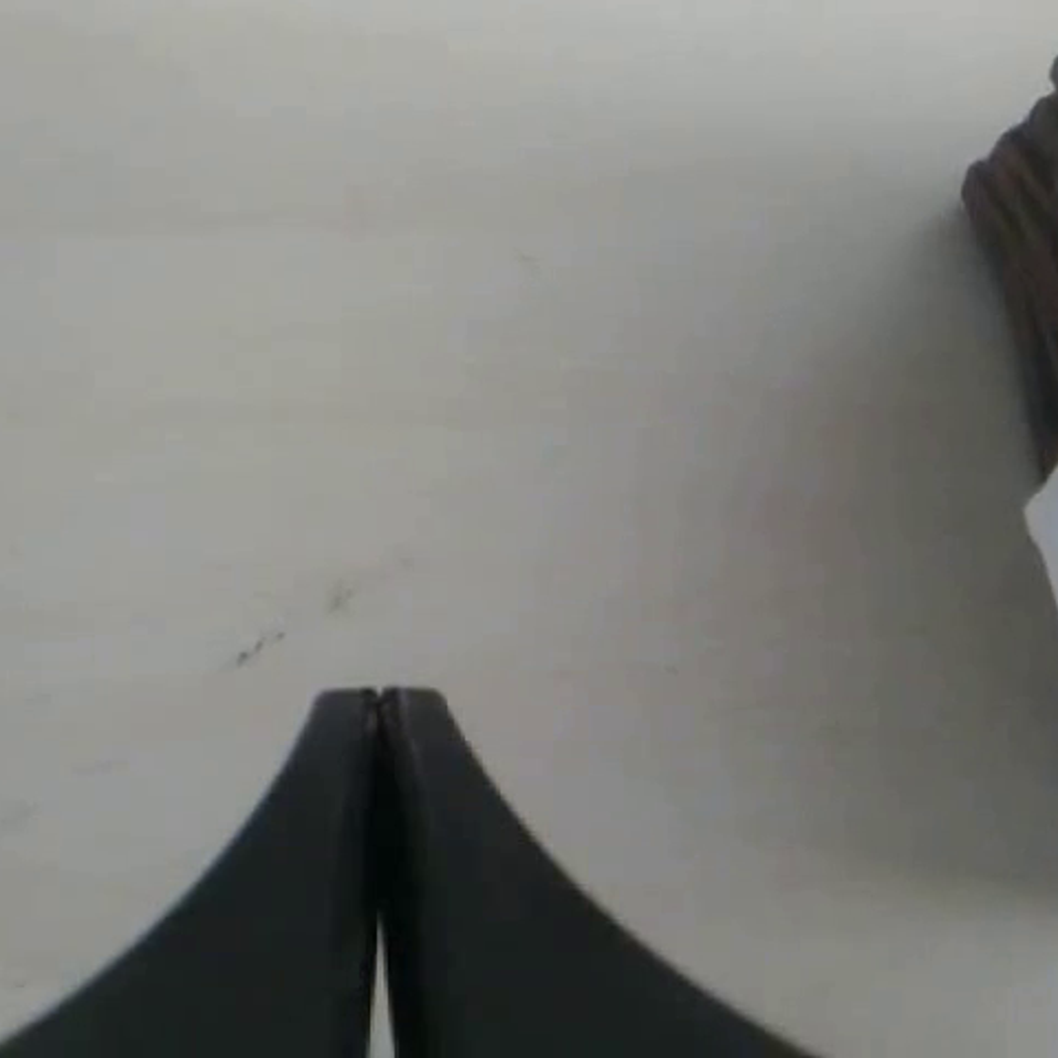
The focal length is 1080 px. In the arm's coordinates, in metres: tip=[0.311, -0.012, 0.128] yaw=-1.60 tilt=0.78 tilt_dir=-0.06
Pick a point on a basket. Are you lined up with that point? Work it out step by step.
Basket: at (1026, 243)
Going straight down, the gripper lands at: (361, 878)
Offset right in the image ≈ 0.180 m
Offset up in the image ≈ 0.161 m
Image right, in the arm's axes = (cos(yaw), sin(yaw)) = (cos(-1.60), sin(-1.60)) = (-0.029, -1.000)
Image up, in the arm's axes = (-sin(yaw), cos(yaw)) = (1.000, -0.029)
Move = offset right × image right + offset up × image up = 0.180 × (-0.029, -1.000) + 0.161 × (1.000, -0.029) = (0.156, -0.185) m
Target = tip + move = (0.311, -0.012) + (0.156, -0.185) = (0.467, -0.197) m
Distance to move = √(0.156² + (-0.185)²) = 0.242 m
Lined up (within 0.02 m)? 0.242 ≥ 0.02, so no
